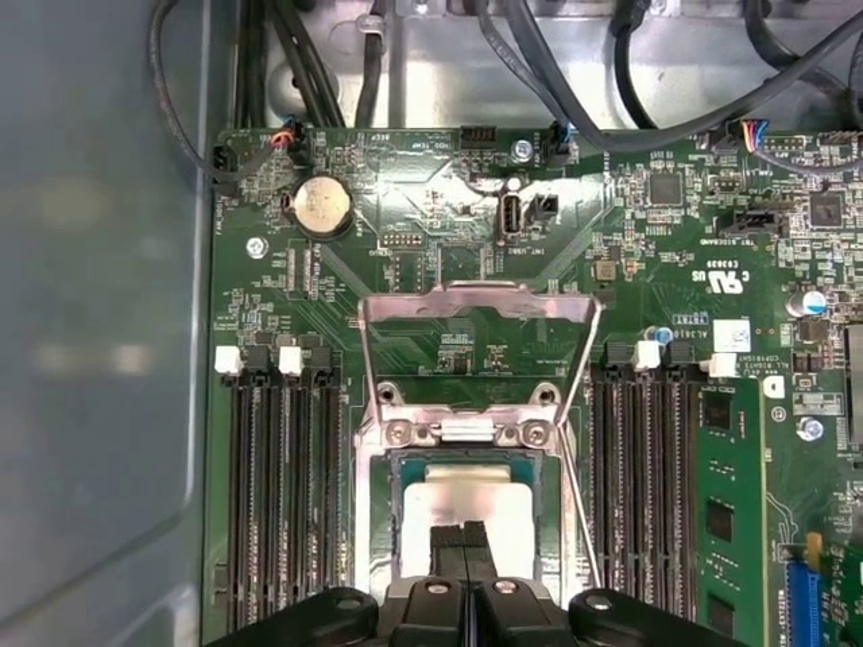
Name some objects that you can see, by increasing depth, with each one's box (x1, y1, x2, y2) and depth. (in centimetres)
1. black cable: [475, 0, 569, 125]; 13.8 cm
2. black cable: [507, 0, 863, 152]; 14.2 cm
3. green circuit board: [202, 127, 863, 647]; 17.2 cm
4. blue connector: [787, 562, 821, 647]; 17.6 cm
5. black USB port: [499, 193, 523, 237]; 17.9 cm
6. black memory slot: [259, 386, 283, 617]; 18.1 cm
7. black memory slot: [228, 381, 254, 632]; 18.1 cm
8. silver cylindrical capacitor: [786, 290, 828, 318]; 18.1 cm
9. metal CPU socket bracket: [353, 282, 603, 590]; 18.2 cm
10. black cable: [743, 0, 848, 113]; 18.2 cm
11. black memory slot: [286, 383, 310, 604]; 18.3 cm
12. black memory slot: [318, 384, 341, 588]; 18.4 cm
13. black memory slot: [589, 367, 612, 585]; 18.4 cm
14. black cable: [614, 28, 657, 129]; 19.8 cm
15. black cable: [280, 0, 347, 128]; 20.2 cm
16. black cable: [266, 0, 330, 127]; 20.4 cm
17. black cable: [355, 0, 386, 128]; 21.0 cm
18. black cable: [248, 0, 267, 128]; 21.1 cm

